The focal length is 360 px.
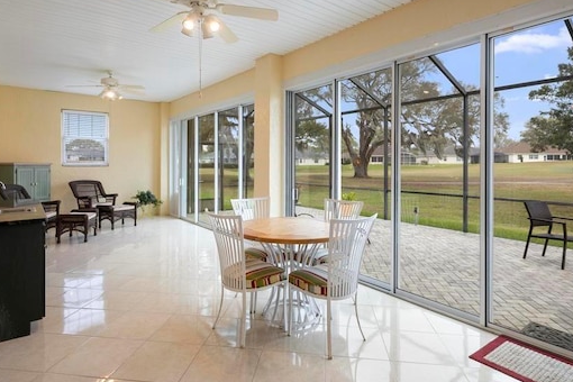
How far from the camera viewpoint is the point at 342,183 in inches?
175

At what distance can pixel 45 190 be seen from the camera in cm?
705

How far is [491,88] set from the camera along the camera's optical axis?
2.90 m

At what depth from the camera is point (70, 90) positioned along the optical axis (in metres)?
7.47

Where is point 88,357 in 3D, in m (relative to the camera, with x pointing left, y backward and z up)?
(1.37, -2.51, -1.15)

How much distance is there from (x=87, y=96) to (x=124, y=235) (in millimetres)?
3549

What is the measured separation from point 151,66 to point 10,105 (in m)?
3.74

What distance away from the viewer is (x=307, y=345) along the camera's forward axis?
2.73 metres

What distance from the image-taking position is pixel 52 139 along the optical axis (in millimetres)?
7523

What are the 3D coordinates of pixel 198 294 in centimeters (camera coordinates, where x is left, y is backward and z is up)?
(91, -372, -106)

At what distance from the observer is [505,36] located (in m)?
2.84

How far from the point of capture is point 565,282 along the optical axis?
3065 mm

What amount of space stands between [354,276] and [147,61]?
14.6ft

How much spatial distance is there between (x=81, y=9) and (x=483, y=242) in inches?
170

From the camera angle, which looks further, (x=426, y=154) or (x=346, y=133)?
(x=346, y=133)

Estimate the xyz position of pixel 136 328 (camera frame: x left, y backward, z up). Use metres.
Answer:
(1.22, -2.95, -1.12)

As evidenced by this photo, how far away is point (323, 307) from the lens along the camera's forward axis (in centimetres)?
344

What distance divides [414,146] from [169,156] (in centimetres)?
670

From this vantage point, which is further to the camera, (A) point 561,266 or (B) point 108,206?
(B) point 108,206

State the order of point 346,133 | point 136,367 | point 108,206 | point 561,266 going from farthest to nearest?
1. point 108,206
2. point 346,133
3. point 561,266
4. point 136,367

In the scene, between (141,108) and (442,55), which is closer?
(442,55)

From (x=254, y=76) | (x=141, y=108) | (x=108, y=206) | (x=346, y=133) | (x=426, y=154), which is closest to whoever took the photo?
(x=426, y=154)

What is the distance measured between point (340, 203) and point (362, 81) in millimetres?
1468
